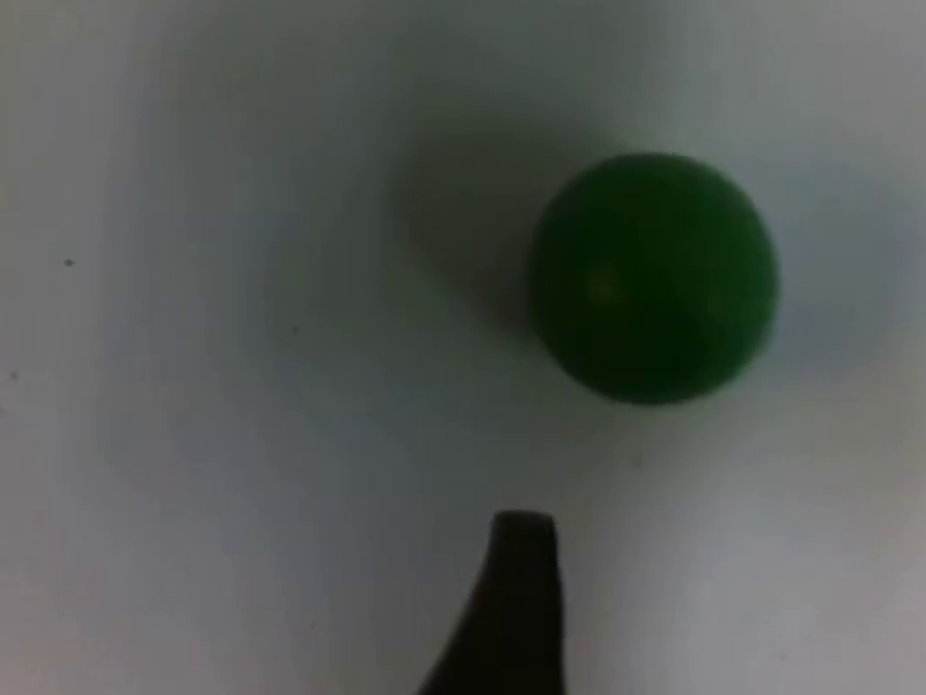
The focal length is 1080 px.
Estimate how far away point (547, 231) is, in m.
0.184
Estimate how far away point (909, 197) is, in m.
0.207
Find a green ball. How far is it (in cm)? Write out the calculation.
Location: (653, 261)
Endpoints: (529, 279), (777, 279)
Size in the image = 777 - 529 = 248 px
Real size ≈ 4.1 cm
Distance from the camera = focal length * real size / size in the image = 1080 * 4.1 / 248 = 17.9 cm
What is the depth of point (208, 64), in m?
0.215
